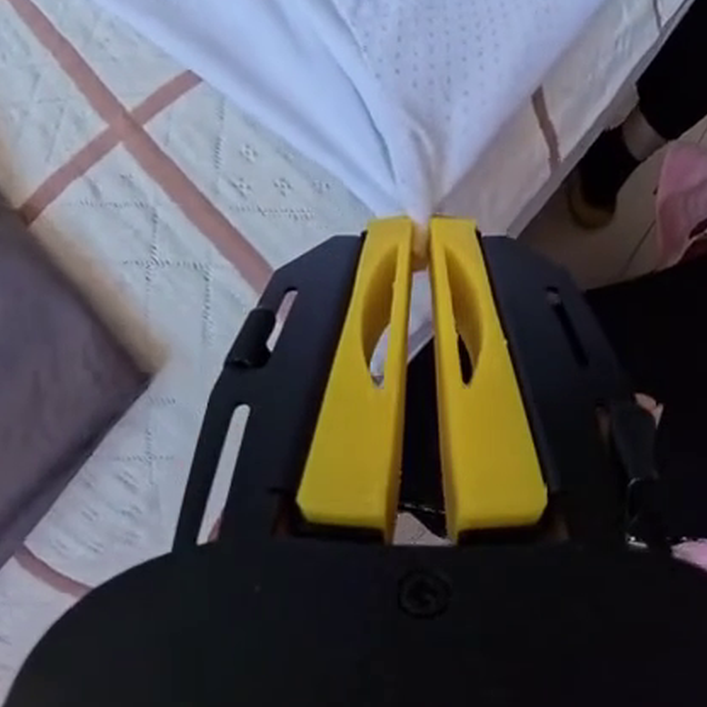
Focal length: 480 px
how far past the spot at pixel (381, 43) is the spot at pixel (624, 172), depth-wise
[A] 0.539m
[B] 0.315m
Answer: [A]
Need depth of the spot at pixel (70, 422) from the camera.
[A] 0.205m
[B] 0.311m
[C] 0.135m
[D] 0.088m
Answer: [A]
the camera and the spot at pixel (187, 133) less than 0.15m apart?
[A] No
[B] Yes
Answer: [A]
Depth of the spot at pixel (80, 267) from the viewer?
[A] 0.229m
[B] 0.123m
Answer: [A]
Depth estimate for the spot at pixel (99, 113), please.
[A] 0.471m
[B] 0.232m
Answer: [B]
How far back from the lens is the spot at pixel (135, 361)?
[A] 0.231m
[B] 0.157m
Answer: [A]
